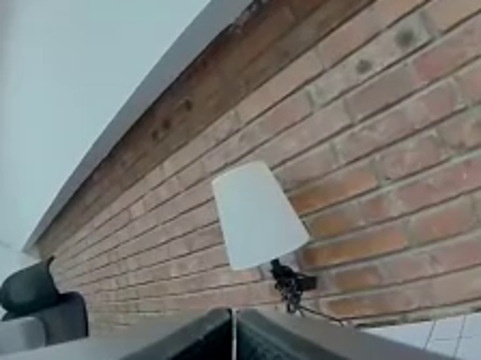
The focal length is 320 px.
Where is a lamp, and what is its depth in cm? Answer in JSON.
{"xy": [258, 221], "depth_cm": 55.7}
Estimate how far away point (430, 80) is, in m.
0.461
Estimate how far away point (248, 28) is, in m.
0.698
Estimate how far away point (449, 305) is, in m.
0.467
